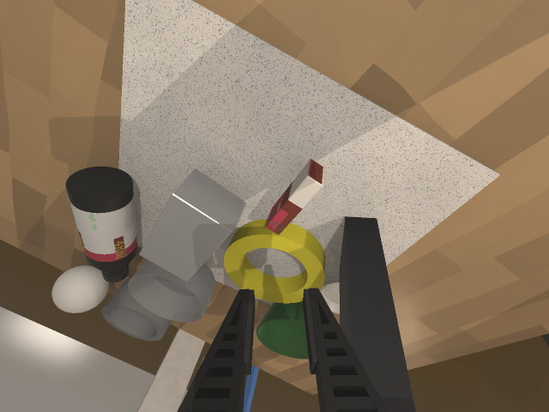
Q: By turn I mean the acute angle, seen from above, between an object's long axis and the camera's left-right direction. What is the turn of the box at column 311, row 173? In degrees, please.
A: 59
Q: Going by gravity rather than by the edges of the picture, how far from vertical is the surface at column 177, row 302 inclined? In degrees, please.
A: 4
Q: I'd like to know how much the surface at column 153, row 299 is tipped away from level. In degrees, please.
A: 88
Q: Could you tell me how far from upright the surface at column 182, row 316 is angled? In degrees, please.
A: 1
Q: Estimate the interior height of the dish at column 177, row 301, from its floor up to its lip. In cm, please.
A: 4
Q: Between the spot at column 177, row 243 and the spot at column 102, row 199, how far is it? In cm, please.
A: 8
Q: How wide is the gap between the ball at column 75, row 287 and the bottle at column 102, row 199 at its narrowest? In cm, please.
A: 5
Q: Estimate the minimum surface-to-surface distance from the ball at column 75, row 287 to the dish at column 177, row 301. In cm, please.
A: 7
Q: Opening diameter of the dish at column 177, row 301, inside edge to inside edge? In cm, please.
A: 10
